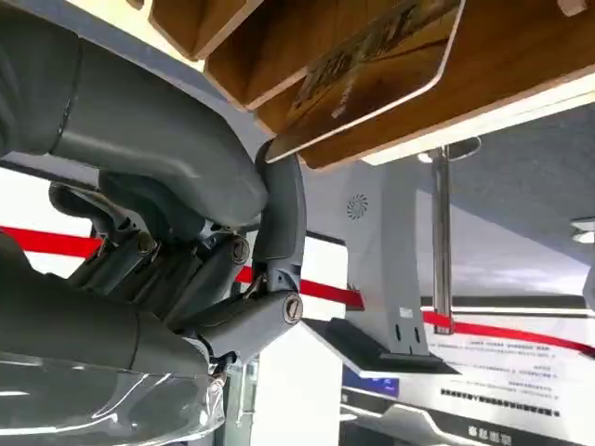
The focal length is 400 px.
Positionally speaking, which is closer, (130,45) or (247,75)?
(247,75)

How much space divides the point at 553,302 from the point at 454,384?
213.2cm

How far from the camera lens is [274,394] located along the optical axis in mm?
3168

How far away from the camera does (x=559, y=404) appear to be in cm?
614.8

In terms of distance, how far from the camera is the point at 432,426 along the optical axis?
7.260 m

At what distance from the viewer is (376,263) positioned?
128.0 centimetres

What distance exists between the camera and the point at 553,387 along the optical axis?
6239mm

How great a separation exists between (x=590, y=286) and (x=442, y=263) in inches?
68.98

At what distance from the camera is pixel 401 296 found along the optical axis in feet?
4.212

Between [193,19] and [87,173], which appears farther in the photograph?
[87,173]

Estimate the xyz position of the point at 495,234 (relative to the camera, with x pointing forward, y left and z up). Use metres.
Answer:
(3.408, -1.607, -0.096)

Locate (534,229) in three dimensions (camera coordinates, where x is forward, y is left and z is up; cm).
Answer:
(314.8, -176.0, -4.6)

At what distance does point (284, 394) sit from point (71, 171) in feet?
7.678

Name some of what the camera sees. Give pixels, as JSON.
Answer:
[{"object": "brown card", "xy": [366, 70]}, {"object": "rack", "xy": [521, 65]}]

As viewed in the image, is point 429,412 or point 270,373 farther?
point 429,412

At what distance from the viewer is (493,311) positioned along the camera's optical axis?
22.788 feet

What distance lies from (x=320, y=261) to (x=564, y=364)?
4822 millimetres

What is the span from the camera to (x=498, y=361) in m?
6.784
